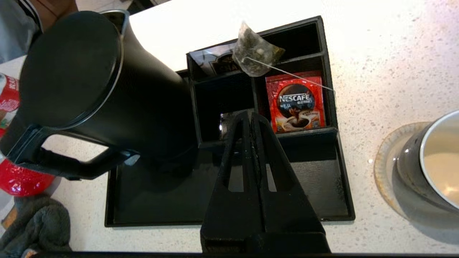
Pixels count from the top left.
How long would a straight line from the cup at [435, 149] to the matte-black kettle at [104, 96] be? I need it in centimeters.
33.6 cm.
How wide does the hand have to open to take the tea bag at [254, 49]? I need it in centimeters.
4.6 cm.
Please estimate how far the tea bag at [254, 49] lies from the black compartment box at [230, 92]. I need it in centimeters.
7.8 cm.
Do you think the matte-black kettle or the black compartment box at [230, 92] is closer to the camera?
The matte-black kettle.
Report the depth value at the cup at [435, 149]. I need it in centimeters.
24.3 cm.
